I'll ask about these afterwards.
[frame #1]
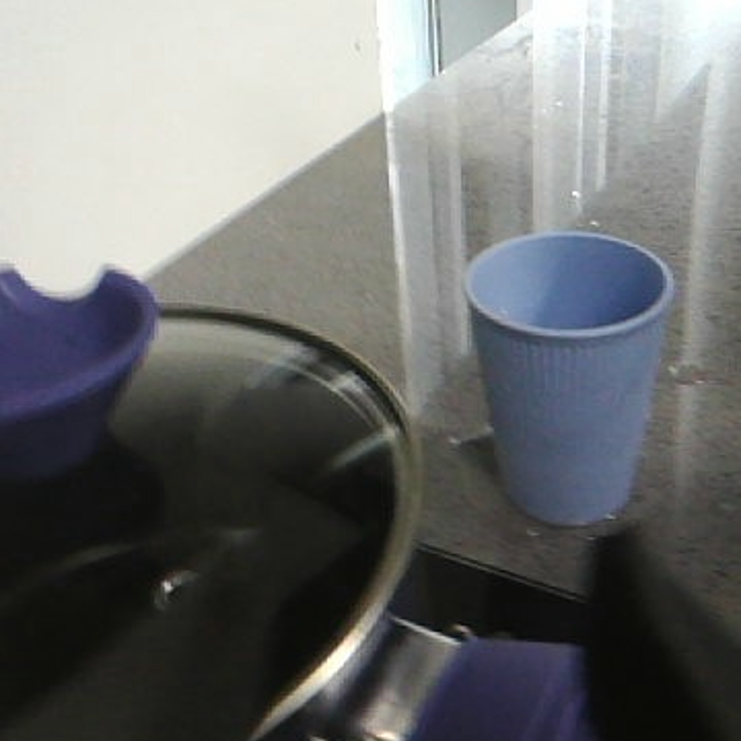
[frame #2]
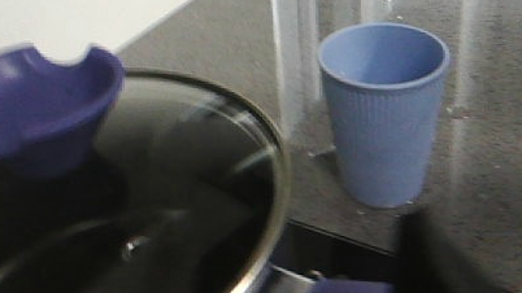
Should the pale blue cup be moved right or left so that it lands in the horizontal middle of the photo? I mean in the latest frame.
Left
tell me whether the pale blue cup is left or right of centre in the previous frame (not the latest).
Right
